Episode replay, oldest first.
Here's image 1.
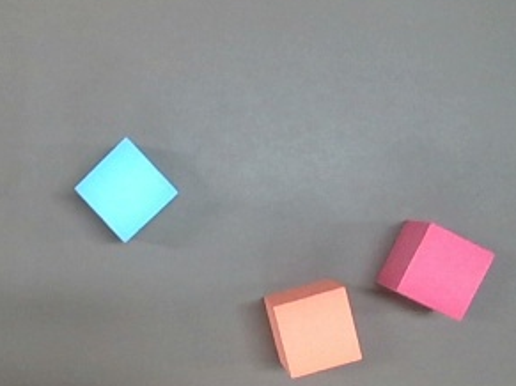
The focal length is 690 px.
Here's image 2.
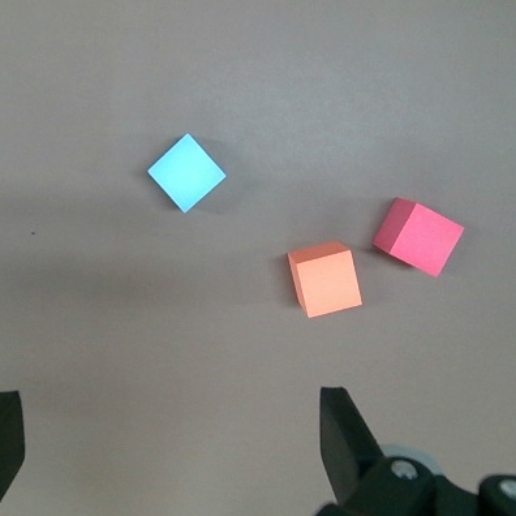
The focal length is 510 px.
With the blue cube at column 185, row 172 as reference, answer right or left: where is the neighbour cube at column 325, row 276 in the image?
right
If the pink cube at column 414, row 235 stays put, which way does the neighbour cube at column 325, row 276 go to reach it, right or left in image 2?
right
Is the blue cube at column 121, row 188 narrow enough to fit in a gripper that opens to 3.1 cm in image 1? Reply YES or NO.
NO
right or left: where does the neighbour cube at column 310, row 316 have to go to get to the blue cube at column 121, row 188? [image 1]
left
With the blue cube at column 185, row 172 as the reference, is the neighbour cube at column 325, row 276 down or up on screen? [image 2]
down
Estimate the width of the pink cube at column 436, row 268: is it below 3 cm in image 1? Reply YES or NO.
NO
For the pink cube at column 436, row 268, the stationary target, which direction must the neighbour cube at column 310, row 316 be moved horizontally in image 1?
right
